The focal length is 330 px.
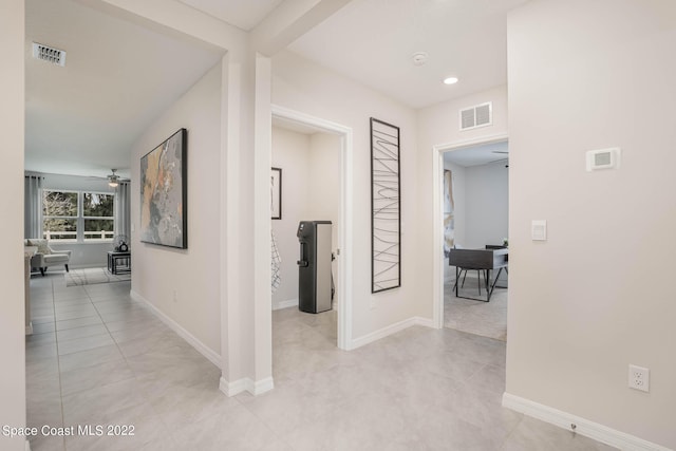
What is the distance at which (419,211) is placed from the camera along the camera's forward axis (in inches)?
153

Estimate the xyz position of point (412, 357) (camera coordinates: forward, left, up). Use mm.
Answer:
(2900, -656, -1164)

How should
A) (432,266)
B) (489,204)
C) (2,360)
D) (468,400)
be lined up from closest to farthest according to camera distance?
(2,360)
(468,400)
(432,266)
(489,204)

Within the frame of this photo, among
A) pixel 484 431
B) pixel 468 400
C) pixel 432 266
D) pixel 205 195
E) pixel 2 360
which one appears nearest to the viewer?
pixel 2 360

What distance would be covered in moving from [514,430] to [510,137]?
1.73 metres

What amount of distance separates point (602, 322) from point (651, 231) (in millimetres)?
527

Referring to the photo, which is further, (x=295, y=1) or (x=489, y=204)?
(x=489, y=204)

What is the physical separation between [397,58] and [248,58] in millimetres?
1213

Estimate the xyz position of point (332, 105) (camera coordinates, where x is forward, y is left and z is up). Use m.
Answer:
(2.96, 0.05, 1.08)

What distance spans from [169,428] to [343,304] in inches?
64.7

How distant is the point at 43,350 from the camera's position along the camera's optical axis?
3.05 metres

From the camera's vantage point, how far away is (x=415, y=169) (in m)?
3.86

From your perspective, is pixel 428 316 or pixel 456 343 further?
pixel 428 316

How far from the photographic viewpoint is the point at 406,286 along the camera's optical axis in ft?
12.4

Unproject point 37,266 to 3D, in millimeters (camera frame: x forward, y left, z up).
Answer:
(6887, 6290, -862)

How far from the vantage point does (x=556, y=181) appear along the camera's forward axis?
192 cm

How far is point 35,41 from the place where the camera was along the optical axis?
2.36m

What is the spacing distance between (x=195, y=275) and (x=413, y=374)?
82.9 inches

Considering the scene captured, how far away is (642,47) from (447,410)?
7.41ft

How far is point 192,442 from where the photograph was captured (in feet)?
5.71

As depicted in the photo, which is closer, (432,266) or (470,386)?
(470,386)

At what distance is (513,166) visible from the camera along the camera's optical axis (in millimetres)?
2082

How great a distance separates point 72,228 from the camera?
8898 millimetres
